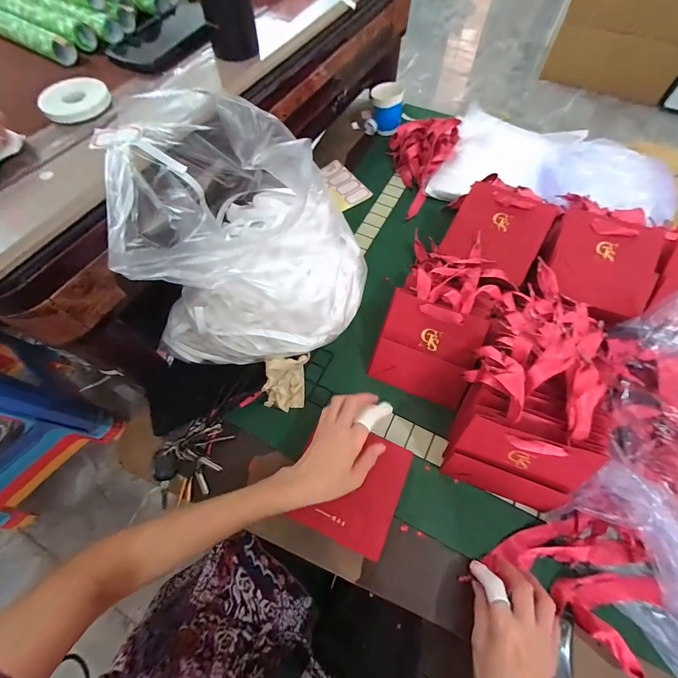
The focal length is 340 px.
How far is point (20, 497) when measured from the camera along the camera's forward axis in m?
0.820

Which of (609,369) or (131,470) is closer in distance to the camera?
(609,369)

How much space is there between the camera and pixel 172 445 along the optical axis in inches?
18.43

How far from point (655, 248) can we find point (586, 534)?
420mm

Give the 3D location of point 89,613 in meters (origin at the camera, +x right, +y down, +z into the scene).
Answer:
(-0.218, 0.240, 0.295)

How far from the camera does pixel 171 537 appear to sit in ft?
1.138

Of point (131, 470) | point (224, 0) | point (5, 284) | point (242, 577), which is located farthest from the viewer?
point (131, 470)

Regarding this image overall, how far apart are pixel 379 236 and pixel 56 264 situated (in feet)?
1.617

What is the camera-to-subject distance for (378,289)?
0.591m

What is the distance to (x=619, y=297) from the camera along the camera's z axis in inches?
19.91

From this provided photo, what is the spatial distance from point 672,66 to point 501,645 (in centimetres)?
236.3

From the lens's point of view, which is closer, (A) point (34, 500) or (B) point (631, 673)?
(B) point (631, 673)

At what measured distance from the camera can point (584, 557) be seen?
39.6cm

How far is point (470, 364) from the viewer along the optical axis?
481 millimetres

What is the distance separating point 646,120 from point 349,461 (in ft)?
7.262

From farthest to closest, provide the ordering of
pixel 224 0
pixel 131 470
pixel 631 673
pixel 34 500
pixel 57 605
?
pixel 34 500, pixel 131 470, pixel 224 0, pixel 631 673, pixel 57 605

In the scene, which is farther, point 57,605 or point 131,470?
point 131,470

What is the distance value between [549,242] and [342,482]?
19.31 inches

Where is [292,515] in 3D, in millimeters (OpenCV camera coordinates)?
(-59, 225, 430)

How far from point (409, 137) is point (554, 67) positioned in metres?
1.677

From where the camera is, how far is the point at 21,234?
0.324m

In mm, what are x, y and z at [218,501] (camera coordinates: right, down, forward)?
(-135, 181, 376)

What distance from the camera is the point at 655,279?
0.490 metres
